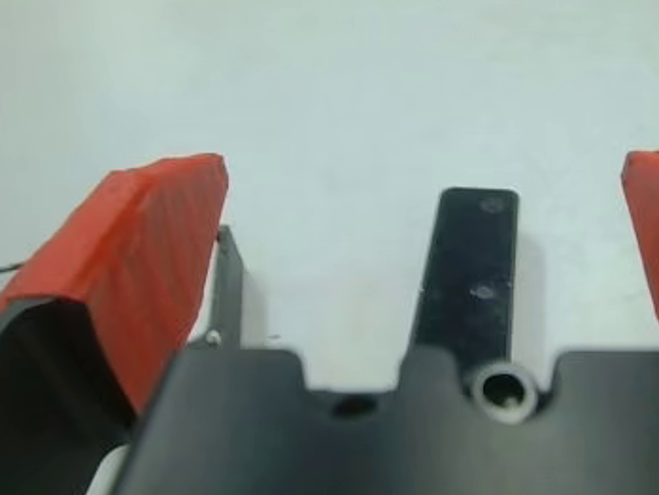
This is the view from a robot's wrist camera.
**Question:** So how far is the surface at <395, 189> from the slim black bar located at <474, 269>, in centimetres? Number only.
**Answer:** 6.6

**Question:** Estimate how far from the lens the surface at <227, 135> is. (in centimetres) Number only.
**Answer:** 26.7

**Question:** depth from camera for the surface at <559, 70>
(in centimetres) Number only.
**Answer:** 25.8

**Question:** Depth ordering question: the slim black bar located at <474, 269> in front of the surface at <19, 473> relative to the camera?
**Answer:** no

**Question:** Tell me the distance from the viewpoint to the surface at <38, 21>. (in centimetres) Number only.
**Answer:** 41.3

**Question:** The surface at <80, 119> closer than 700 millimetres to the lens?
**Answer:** yes

